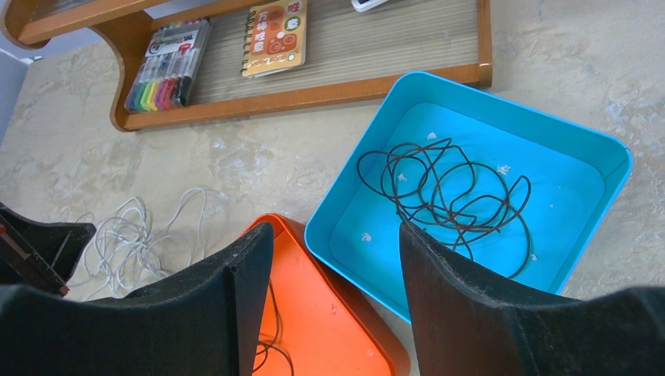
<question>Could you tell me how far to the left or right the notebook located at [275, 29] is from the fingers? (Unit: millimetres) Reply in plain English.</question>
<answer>Measured sideways from the fingers, the position of the notebook located at [275, 29] is 76 millimetres left.</answer>
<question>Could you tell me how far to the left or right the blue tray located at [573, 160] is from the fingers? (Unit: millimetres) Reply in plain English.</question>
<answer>Measured sideways from the fingers, the position of the blue tray located at [573, 160] is 198 millimetres right.</answer>
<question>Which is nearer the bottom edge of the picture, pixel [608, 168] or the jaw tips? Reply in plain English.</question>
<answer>The jaw tips are closer to the bottom edge than pixel [608, 168].</answer>
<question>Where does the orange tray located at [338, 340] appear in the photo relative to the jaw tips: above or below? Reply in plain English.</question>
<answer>The orange tray located at [338, 340] appears below the jaw tips in the photo.</answer>
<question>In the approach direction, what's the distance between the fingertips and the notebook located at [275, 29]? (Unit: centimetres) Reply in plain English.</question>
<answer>Only counting the approach direction, the notebook located at [275, 29] is forward of the fingertip plane by 33.4 centimetres.</answer>
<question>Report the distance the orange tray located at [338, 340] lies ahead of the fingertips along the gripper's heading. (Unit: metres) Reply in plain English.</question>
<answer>The approach-axis offset between the TCP and the orange tray located at [338, 340] is 0.008 metres.</answer>
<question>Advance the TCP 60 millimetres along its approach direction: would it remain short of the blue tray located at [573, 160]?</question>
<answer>yes</answer>
